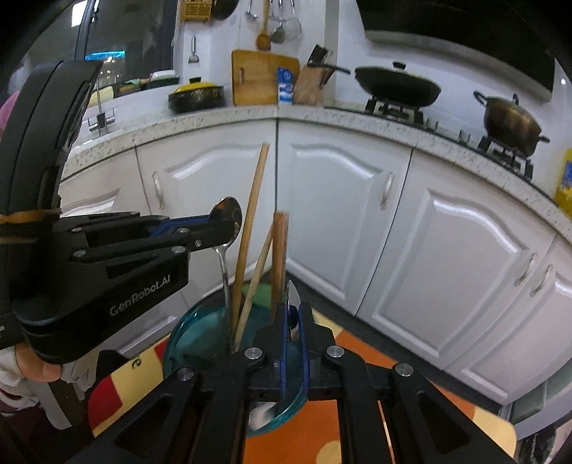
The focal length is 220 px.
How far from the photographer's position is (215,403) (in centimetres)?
5.3

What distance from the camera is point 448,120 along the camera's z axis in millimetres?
657

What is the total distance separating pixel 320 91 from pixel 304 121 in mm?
454

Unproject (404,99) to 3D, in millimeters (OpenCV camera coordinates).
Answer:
(392, -519, 529)

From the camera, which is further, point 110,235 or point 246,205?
point 246,205

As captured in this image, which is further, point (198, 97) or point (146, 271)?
point (198, 97)

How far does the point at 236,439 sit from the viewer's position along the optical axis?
43 mm

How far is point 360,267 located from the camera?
2.370 ft

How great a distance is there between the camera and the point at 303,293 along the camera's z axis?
995mm

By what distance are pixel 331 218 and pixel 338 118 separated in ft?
1.08

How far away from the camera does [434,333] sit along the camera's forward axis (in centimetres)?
60.1

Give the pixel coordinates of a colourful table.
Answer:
(364, 351)

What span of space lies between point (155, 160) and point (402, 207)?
64.4 cm

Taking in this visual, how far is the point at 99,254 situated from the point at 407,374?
5.12 inches

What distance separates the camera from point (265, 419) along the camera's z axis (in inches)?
4.44

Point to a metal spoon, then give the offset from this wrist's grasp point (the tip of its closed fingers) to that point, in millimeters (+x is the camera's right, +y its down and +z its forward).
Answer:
[227, 214], offset (-46, -65, 28)

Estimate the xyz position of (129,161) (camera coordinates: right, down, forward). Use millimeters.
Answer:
(-371, -216, 382)

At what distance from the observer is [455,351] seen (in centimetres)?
55.1

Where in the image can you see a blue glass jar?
(186, 339)

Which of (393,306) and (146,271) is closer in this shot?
(146,271)
